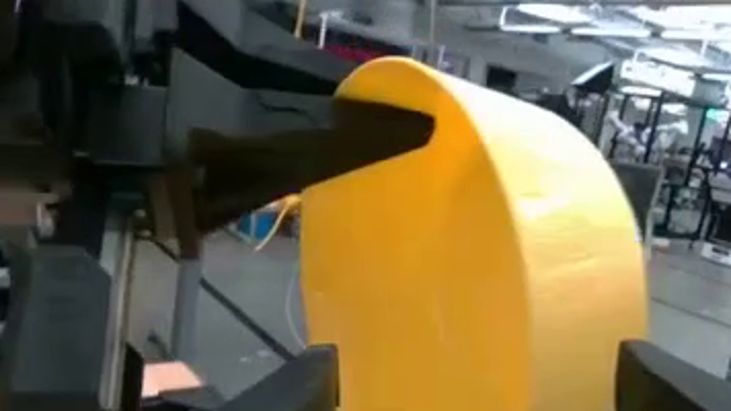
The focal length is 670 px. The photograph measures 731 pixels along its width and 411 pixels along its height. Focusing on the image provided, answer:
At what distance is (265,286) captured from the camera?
12.269ft

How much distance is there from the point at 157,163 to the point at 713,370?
12.344 ft

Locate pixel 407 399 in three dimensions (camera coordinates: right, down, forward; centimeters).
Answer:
(1.4, 6.2, 20.6)

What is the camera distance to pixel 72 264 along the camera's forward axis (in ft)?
0.45

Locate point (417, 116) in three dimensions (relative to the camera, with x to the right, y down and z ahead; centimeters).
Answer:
(1.5, -2.4, 18.3)

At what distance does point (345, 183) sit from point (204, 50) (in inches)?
2.42

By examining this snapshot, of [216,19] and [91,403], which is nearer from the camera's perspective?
[91,403]

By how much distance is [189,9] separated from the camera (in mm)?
179

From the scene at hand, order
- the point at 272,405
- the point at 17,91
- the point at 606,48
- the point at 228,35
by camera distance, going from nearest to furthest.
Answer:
the point at 272,405
the point at 17,91
the point at 228,35
the point at 606,48

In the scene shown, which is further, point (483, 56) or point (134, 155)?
point (483, 56)

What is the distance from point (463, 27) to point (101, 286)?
5436 mm

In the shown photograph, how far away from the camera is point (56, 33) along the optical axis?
0.16 metres

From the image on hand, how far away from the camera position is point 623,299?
0.13 meters

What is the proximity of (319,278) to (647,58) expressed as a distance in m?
5.45

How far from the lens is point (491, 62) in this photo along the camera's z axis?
5.36m

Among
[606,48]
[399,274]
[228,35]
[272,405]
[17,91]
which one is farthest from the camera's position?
[606,48]

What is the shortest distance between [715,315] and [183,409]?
4.39 m

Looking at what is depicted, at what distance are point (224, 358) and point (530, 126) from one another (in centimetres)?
279.2

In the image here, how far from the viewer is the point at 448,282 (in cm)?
20.5

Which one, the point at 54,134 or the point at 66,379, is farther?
the point at 54,134

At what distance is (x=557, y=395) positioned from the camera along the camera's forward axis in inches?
5.08

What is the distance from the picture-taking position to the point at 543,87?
531.8 centimetres

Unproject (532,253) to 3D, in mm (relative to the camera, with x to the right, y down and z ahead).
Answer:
(33, 9, 127)
